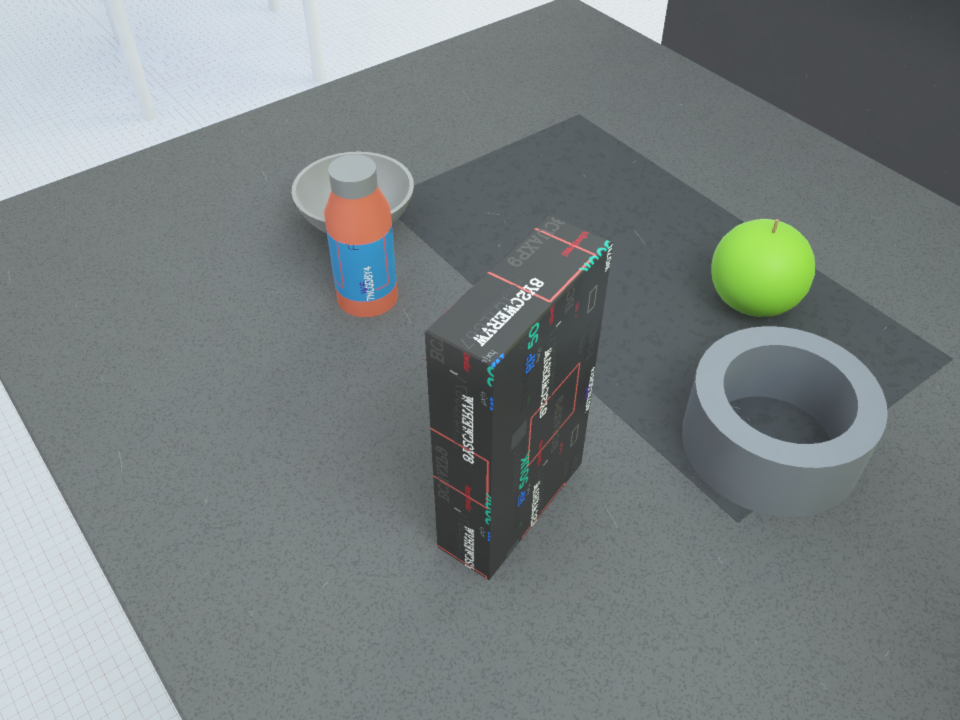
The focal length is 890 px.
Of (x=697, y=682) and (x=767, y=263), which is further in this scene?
(x=767, y=263)

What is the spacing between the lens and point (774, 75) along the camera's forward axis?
1.019 meters

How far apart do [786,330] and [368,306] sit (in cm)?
27.6

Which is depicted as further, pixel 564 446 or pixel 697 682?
pixel 564 446

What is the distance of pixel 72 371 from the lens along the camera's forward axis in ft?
1.941

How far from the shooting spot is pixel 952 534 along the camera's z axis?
0.508 metres

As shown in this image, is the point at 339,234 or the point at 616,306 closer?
the point at 339,234

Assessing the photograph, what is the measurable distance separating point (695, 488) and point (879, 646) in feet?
0.414

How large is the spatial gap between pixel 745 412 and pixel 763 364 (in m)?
0.034

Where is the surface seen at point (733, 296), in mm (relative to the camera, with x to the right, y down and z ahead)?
(171, -43, 603)

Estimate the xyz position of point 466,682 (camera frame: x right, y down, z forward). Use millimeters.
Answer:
(-7, 162, 449)

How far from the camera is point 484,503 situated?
43.6cm

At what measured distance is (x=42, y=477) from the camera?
1.276 meters

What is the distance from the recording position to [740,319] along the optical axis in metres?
0.627

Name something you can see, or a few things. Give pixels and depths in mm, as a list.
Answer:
- box (514,390): 392 mm

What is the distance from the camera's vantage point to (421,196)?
723mm

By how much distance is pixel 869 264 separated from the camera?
0.668m

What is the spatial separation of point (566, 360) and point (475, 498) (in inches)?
3.19
